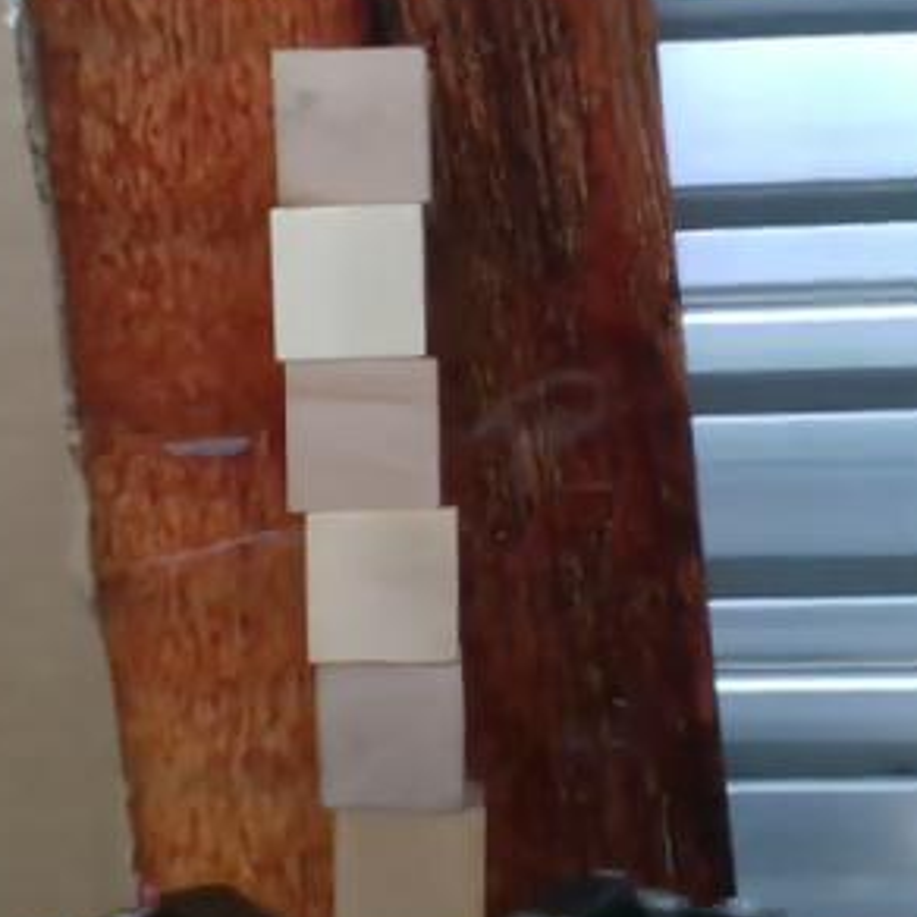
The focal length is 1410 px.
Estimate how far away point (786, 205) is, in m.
0.30
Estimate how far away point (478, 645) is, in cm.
30.6
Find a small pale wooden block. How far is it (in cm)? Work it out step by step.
Position in the image: (381, 551)
Edges: (381, 513), (381, 661)
Span in pixels = 661 - 513 = 148 px
Real span ≈ 2.9 cm
Distance from the camera = focal length · real span / span in pixels = 1410 · 2.9 / 148 = 27.6 cm
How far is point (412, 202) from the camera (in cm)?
27.4
